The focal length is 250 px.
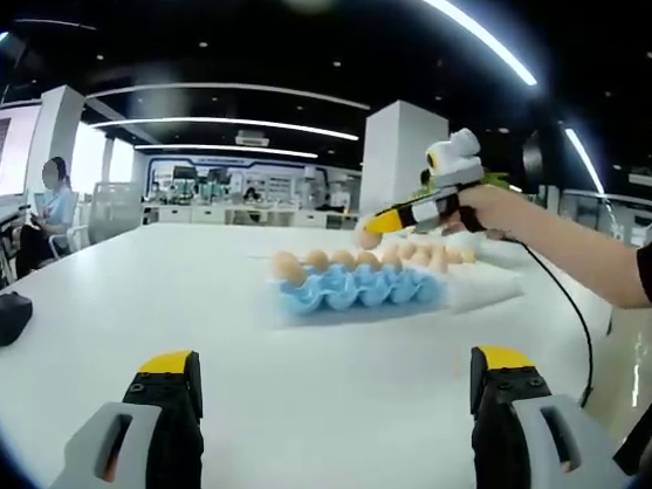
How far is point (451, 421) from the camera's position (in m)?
0.127

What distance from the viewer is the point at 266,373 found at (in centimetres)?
17.9

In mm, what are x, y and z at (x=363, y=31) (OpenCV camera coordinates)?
(397, -2341, 1953)

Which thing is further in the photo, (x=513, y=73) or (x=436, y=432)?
(x=513, y=73)

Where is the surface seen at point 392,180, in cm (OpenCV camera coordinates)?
(96.7, -92.3, 343.7)

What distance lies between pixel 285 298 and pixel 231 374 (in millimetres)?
121

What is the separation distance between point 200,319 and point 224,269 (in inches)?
7.96

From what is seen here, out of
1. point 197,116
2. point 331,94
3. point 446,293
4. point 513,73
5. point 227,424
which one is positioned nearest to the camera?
point 227,424

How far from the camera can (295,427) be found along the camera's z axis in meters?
0.126

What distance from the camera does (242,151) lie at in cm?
533.0

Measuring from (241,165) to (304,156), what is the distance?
4.912ft

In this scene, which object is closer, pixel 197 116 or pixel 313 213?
pixel 313 213

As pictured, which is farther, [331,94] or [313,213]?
[331,94]

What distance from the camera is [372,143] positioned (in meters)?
3.965

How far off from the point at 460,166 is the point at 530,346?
255mm

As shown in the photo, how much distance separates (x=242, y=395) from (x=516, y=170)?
536.1 cm

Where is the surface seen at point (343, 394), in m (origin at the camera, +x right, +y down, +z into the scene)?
(0.013, 0.114, 0.163)

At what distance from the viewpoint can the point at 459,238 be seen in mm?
782

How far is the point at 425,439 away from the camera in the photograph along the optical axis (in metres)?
0.114

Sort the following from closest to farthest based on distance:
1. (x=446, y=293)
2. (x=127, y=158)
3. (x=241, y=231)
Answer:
(x=446, y=293) → (x=241, y=231) → (x=127, y=158)

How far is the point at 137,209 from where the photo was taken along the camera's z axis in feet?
5.384

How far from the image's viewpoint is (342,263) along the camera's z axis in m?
0.390

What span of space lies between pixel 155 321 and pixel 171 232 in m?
0.663
